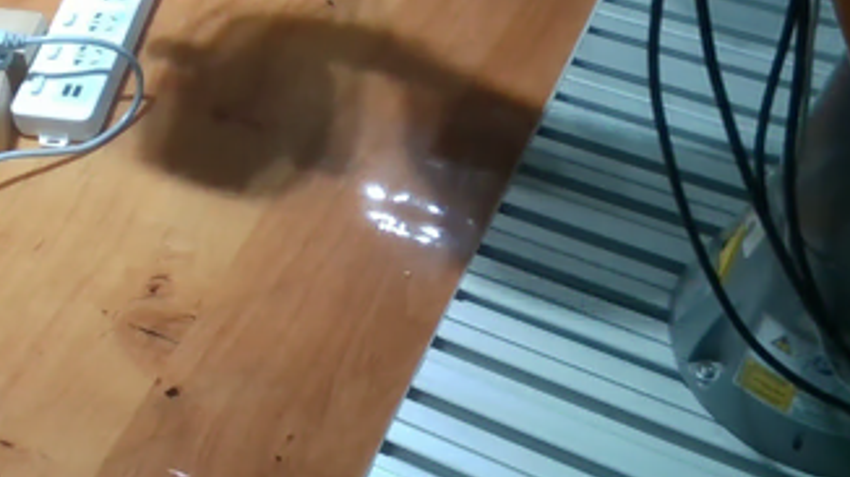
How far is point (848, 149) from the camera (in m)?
0.67
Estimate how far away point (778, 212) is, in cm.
69.8
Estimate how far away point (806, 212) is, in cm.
68.1
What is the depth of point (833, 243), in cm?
66.9
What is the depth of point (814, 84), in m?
0.70
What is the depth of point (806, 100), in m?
0.70
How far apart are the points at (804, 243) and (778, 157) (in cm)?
5.5
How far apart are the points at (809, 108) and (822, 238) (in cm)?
7.8
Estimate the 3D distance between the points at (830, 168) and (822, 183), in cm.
1.0
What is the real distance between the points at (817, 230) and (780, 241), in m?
0.03
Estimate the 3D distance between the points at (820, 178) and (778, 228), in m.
0.04
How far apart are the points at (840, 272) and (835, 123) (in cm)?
8.4
